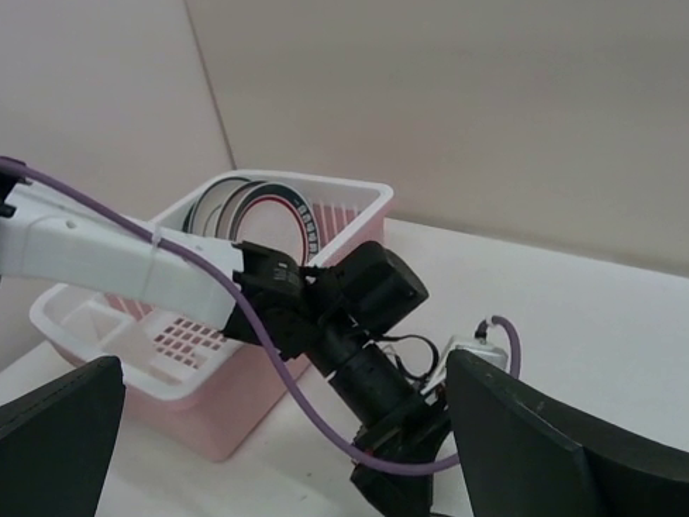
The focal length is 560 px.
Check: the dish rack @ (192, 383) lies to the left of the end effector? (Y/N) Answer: Y
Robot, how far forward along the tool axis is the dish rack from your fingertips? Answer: Close to 190 millimeters.
